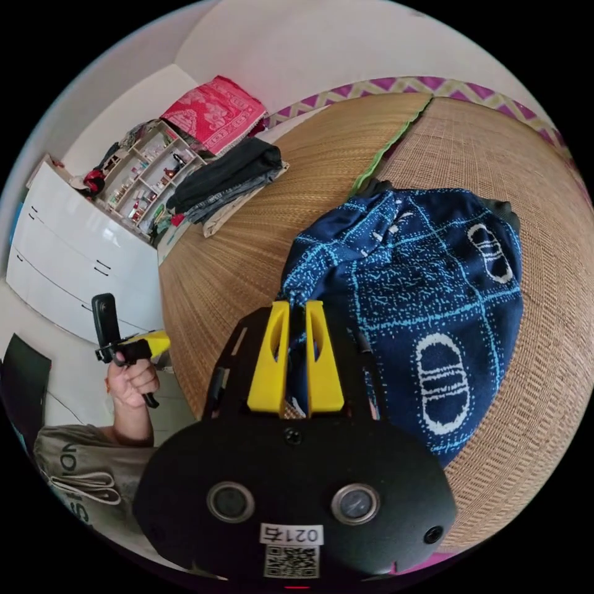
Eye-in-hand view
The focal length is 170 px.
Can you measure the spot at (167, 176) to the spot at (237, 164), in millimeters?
It's about 2457 mm.

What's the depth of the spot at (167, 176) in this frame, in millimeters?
It's roughly 1769 mm from the lens.

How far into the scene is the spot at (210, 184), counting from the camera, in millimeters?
Maybe 614 mm.

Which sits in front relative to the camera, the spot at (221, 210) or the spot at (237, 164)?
The spot at (237, 164), I think.

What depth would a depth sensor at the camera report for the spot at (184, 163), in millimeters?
It's about 1831 mm away.

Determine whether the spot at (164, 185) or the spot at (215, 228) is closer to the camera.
The spot at (215, 228), by the look of it.

